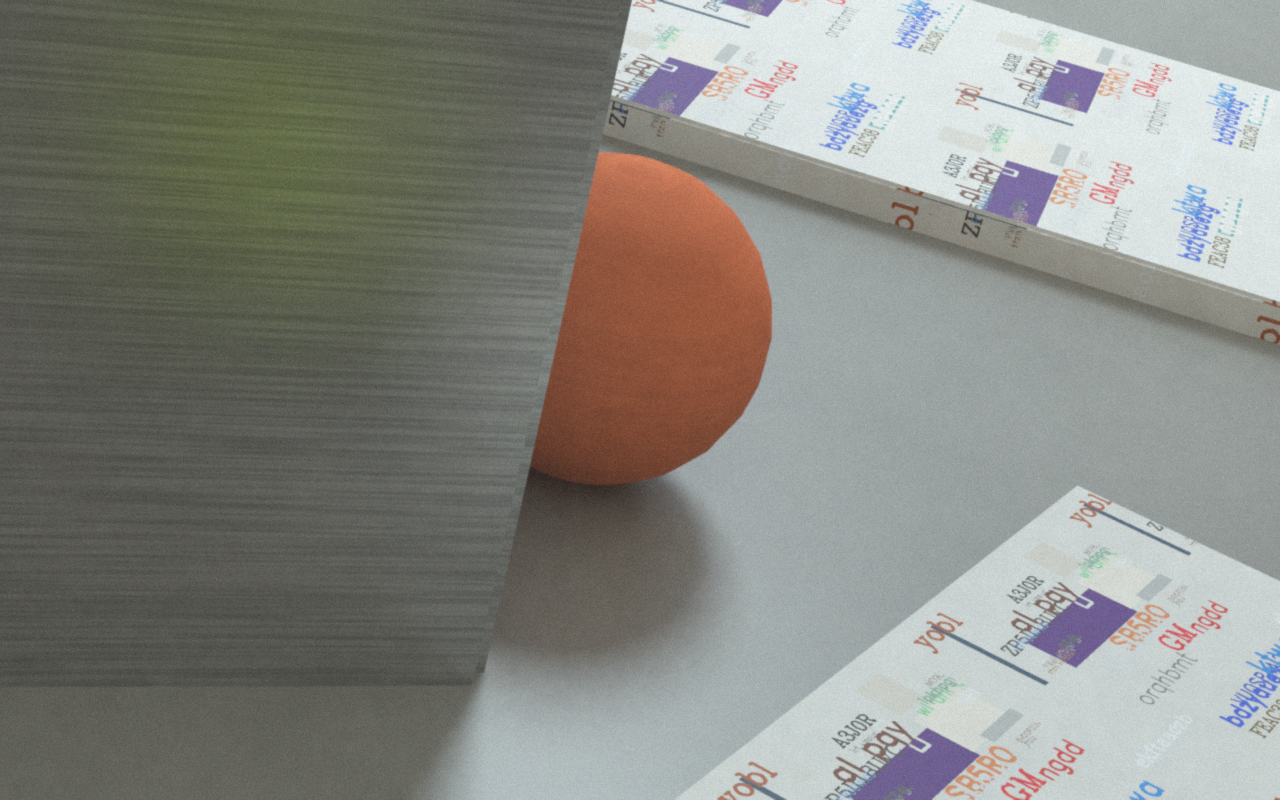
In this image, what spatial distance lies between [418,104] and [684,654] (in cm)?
11.3

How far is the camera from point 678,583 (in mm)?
444

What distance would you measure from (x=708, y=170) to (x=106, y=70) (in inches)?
11.00

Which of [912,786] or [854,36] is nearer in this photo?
[912,786]

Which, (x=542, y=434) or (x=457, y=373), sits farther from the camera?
(x=542, y=434)

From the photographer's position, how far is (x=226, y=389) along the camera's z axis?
14.45 inches

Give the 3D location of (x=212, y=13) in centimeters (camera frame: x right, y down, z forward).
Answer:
(-5.4, -4.9, 33.9)

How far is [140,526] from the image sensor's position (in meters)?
0.37

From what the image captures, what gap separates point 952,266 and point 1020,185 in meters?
0.04

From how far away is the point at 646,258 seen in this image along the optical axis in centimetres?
43.4

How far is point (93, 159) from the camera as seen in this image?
0.34 m

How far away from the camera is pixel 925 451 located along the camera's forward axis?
0.51 m

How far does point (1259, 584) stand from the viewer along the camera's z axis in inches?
17.17

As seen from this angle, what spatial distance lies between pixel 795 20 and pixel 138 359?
35.0cm

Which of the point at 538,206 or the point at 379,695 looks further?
the point at 379,695

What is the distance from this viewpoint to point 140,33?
33.8 cm

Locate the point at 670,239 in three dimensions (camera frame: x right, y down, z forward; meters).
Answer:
(0.005, -0.026, 0.437)
